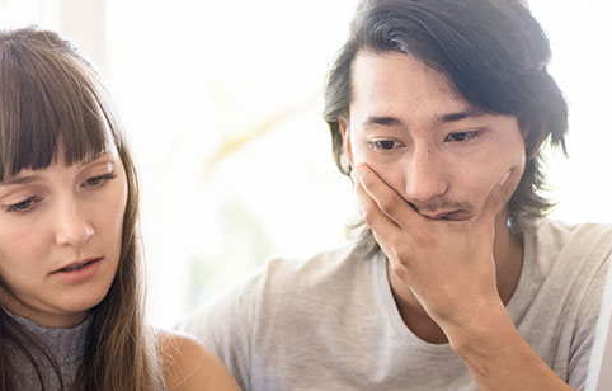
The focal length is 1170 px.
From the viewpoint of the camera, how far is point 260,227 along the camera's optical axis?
272 centimetres

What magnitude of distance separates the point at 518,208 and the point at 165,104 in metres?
1.18

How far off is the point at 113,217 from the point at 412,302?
18.2 inches

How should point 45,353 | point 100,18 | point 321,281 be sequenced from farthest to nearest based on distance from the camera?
point 100,18, point 321,281, point 45,353

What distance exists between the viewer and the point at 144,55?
8.45 feet

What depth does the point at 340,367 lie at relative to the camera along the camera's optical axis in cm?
152

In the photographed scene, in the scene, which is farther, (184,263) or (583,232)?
(184,263)

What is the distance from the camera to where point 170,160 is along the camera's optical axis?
2612mm

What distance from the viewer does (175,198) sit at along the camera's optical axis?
2618 mm

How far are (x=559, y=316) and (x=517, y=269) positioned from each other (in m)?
0.09

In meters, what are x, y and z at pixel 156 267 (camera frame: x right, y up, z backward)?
(-0.33, -0.16, -2.53)

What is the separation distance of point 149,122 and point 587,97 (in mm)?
1163

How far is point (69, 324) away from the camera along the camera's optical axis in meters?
1.37

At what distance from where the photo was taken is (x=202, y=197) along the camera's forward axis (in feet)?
8.69

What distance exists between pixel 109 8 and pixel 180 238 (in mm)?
524

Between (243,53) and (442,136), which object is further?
(243,53)

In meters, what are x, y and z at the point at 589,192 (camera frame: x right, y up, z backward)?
(0.73, 0.01, -3.05)

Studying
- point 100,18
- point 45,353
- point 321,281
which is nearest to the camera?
point 45,353

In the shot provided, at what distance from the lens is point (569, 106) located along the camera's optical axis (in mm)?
1631

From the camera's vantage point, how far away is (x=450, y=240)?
4.61ft

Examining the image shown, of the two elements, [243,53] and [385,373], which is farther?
[243,53]

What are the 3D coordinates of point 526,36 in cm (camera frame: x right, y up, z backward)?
(27, 20, -149)

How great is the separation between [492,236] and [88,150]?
1.64ft
